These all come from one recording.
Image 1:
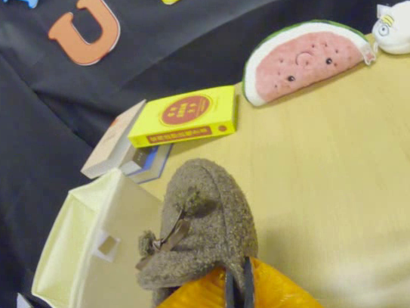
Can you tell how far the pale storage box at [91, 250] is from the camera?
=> 0.260 m
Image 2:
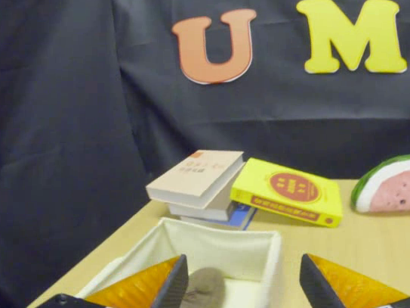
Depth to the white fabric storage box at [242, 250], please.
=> 0.320 m
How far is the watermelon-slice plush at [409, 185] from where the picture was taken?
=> 0.413 m
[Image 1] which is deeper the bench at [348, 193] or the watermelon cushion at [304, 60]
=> The watermelon cushion
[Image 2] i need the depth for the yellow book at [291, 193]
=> 0.534 m
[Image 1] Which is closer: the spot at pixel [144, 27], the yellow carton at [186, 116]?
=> The yellow carton at [186, 116]
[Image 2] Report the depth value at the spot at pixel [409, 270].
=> 0.275 m
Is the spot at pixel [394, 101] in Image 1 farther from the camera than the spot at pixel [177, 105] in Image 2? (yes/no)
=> No
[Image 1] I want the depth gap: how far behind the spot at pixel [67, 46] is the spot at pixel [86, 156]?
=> 0.300 m
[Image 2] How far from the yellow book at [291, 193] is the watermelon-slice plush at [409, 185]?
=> 0.293 m
